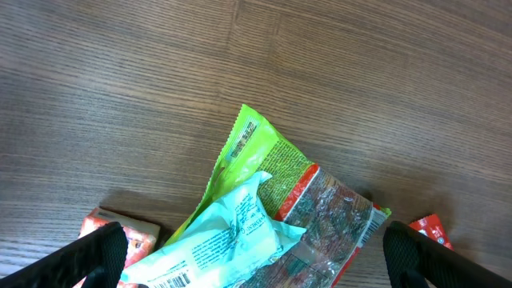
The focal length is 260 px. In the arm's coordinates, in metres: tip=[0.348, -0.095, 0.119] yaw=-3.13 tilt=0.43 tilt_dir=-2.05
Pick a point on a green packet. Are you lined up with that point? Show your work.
Green packet: pixel (308, 200)
Where the gripper would land: (224, 174)
Offset right in the picture ~ 0.071 m
Offset up in the picture ~ -0.024 m
Picture right, in the arm's axes = (cos(yaw), sin(yaw)) = (cos(-3.13), sin(-3.13)) = (-1.000, -0.012)
Picture up, in the arm's axes = (-sin(yaw), cos(yaw)) = (0.012, -1.000)
Move = offset right * picture right + offset up * picture up = 0.071 * (-1.000, -0.012) + (-0.024) * (0.012, -1.000) = (-0.071, 0.023) m
New position = tip + move = (0.348, -0.095) + (-0.071, 0.023) = (0.277, -0.072) m
Distance to move = sqrt((-0.071)**2 + 0.023**2) = 0.075 m
Lined up (within 0.02 m)? 0.075 >= 0.02, so no
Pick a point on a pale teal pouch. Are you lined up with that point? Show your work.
Pale teal pouch: pixel (234, 241)
Where the gripper would land: (224, 174)
Offset right in the picture ~ 0.004 m
Offset up in the picture ~ -0.040 m
Picture right, in the arm's axes = (cos(yaw), sin(yaw)) = (cos(-3.13), sin(-3.13)) = (-1.000, -0.012)
Picture up, in the arm's axes = (-sin(yaw), cos(yaw)) = (0.012, -1.000)
Move = offset right * picture right + offset up * picture up = 0.004 * (-1.000, -0.012) + (-0.040) * (0.012, -1.000) = (-0.004, 0.040) m
New position = tip + move = (0.348, -0.095) + (-0.004, 0.040) = (0.344, -0.055) m
Distance to move = sqrt((-0.004)**2 + 0.040**2) = 0.040 m
Lined up (within 0.02 m)? 0.040 >= 0.02, so no
